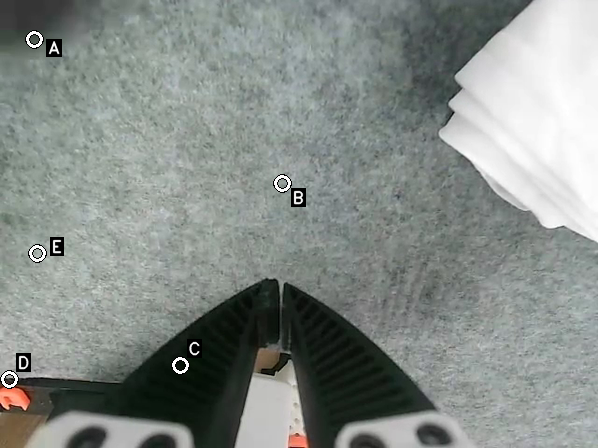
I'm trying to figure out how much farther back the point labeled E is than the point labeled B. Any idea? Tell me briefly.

About 3.3 centimetres.

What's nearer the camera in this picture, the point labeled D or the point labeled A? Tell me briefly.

the point labeled A

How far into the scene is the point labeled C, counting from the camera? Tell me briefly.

Maybe 9.3 centimetres.

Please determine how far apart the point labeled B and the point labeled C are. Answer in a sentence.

I'd say 11.0 centimetres.

